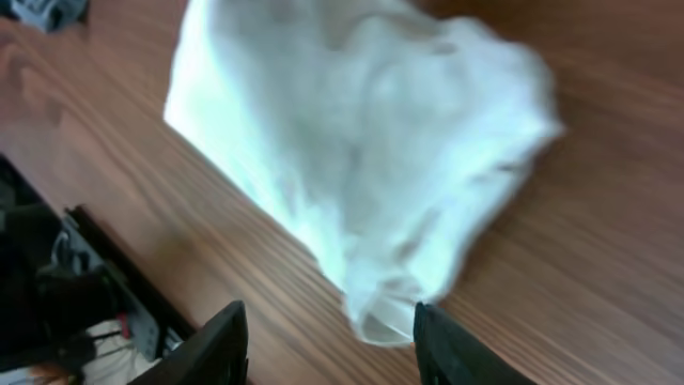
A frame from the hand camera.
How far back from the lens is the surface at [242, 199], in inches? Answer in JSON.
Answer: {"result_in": 11.9}
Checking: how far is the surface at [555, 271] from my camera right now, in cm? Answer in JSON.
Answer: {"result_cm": 18.4}
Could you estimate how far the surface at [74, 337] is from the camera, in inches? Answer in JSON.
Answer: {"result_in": 14.1}
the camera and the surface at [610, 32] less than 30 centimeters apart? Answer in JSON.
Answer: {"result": true}
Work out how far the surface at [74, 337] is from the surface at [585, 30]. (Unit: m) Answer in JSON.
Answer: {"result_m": 0.493}
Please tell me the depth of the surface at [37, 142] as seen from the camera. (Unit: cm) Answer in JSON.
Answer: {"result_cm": 52.4}
